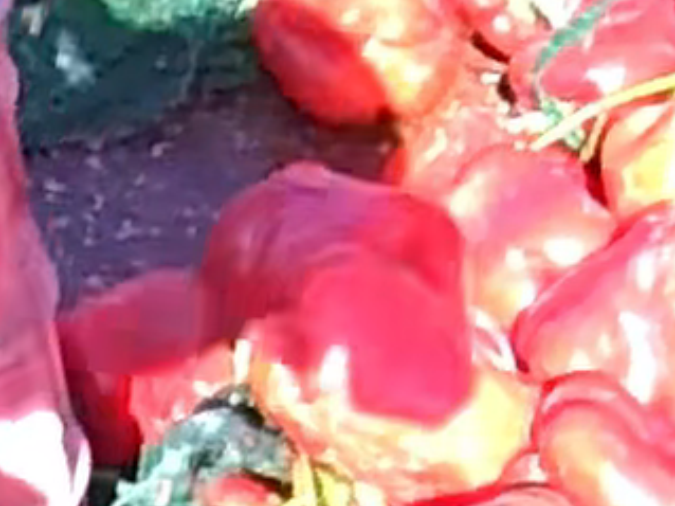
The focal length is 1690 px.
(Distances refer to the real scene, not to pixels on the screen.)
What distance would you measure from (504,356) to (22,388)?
0.753 ft

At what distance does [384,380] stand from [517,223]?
0.132 metres

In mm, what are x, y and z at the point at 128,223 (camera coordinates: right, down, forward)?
(-111, -16, 901)

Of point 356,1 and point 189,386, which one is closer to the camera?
point 189,386

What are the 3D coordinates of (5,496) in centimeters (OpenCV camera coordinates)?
(-10.9, 8.0, 56.1)

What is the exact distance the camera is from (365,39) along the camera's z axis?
92.9cm

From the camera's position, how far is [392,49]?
3.079 feet

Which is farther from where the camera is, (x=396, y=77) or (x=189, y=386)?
(x=396, y=77)

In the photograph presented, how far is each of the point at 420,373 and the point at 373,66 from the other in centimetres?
30.2

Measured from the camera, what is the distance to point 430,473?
0.682 meters

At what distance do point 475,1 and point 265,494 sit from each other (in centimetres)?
39.3

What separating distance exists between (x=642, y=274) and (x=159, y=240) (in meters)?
0.293

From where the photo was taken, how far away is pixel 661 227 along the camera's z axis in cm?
71.7

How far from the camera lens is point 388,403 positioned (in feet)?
2.196

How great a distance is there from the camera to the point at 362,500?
71.1cm

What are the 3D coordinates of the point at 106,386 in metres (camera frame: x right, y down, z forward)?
(-0.097, 0.057, 0.719)

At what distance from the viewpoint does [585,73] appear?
2.832 ft

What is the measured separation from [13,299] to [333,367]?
0.158 metres

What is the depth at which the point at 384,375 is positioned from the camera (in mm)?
672

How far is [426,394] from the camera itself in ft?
2.203
